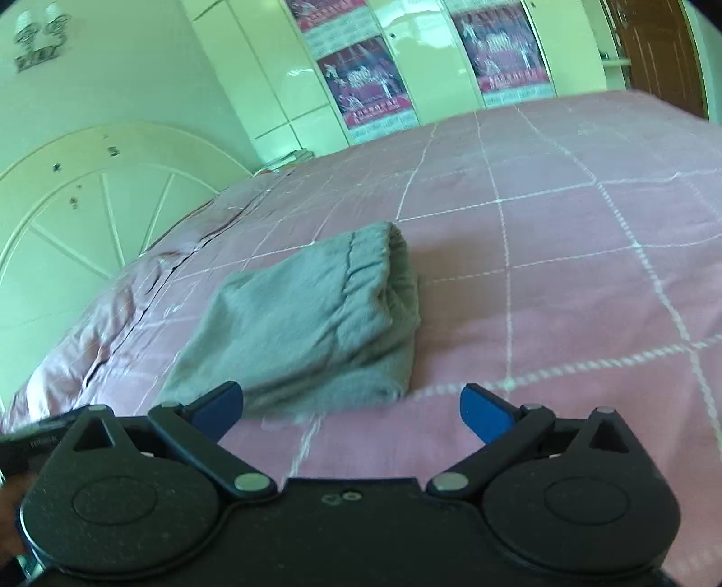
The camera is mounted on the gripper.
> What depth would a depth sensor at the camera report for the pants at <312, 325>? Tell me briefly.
30.5 cm from the camera.
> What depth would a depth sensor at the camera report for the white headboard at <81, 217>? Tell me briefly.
88.9 cm from the camera.
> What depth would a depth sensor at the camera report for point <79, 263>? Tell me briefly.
88.4 cm from the camera.
